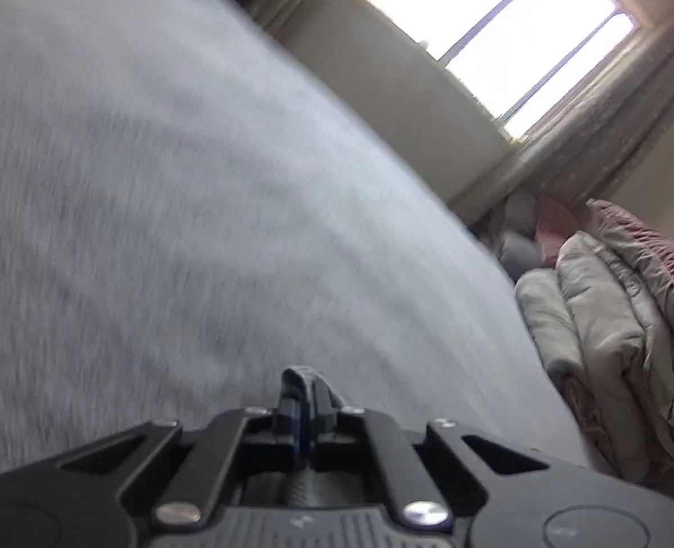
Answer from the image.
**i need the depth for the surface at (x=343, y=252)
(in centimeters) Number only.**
35.0

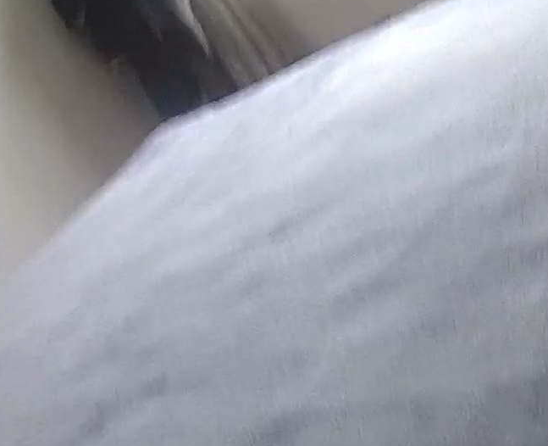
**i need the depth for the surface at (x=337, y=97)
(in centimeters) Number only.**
100.9

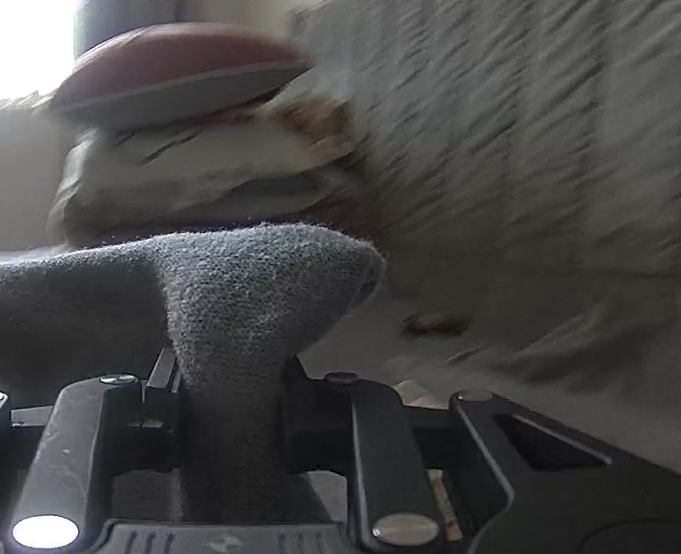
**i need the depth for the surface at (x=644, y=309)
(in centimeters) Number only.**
52.6

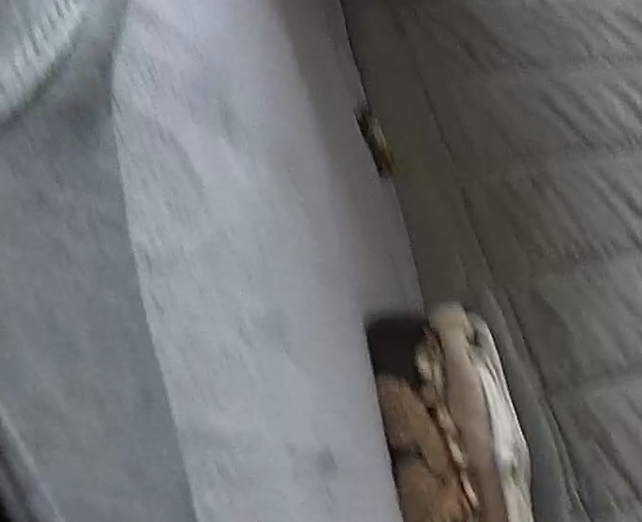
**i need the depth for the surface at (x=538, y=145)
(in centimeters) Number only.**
85.9

